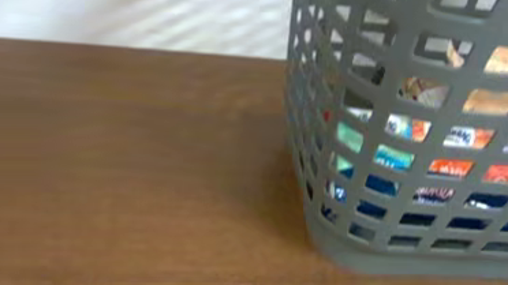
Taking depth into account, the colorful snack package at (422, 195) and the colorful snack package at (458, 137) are 4.3cm apart.
